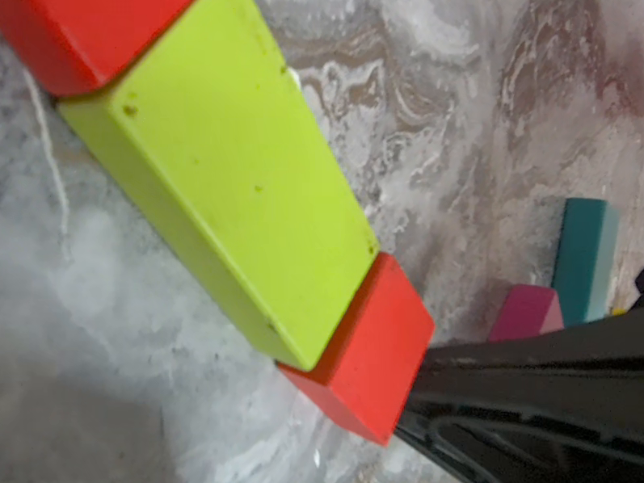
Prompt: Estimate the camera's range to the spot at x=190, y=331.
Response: 9.6 centimetres

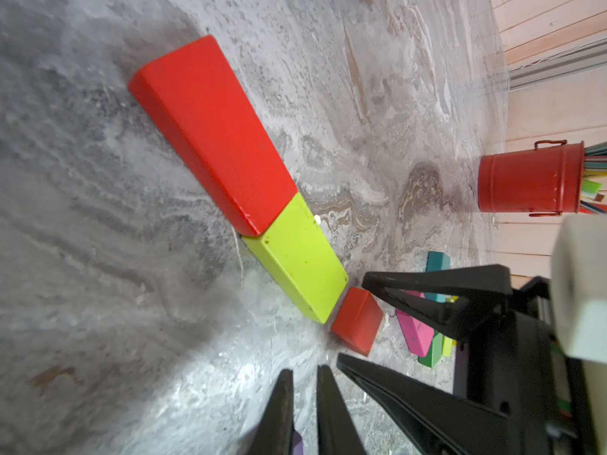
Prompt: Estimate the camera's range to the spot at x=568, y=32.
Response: 50.4 centimetres

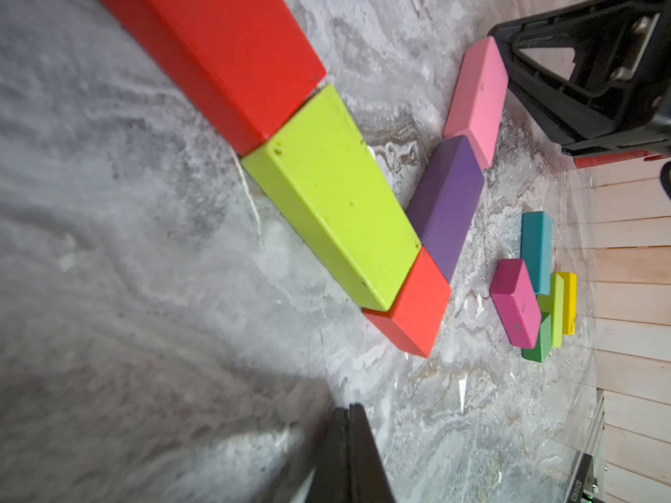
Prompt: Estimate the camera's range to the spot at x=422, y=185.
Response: 12.3 centimetres

